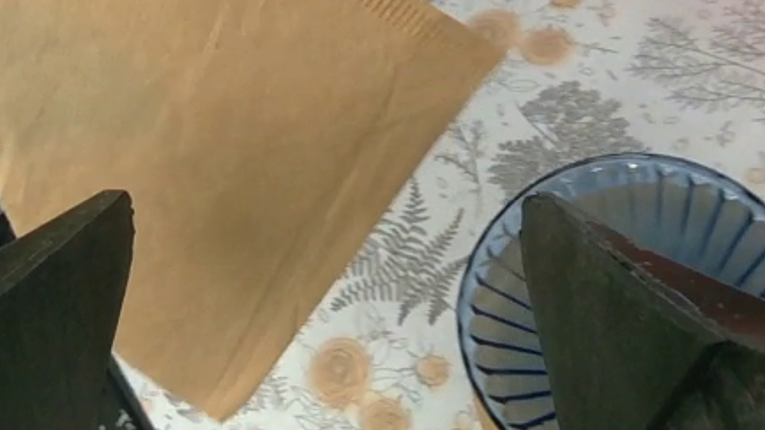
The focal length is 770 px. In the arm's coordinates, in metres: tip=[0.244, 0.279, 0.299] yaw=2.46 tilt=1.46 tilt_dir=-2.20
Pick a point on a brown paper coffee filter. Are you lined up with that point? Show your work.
Brown paper coffee filter: pixel (214, 71)
Where the gripper would land if lowered straight down: (479, 344)
Error right in the image ≈ -0.018 m
Error up in the image ≈ 0.028 m
Image right, in the arm's axes = (cos(yaw), sin(yaw)) = (cos(2.46), sin(2.46)) = (-0.777, 0.630)
Image up, in the arm's axes = (-sin(yaw), cos(yaw)) = (-0.630, -0.777)
Move = error right · image right + error up · image up = -0.018 · (-0.777, 0.630) + 0.028 · (-0.630, -0.777) = (-0.004, -0.033) m
Target = tip + move = (0.244, 0.279) + (-0.004, -0.033) = (0.240, 0.246) m
Distance to move = √((-0.004)² + (-0.033)²) = 0.033 m
Lined up (within 0.02 m)? 0.033 ≥ 0.02, so no
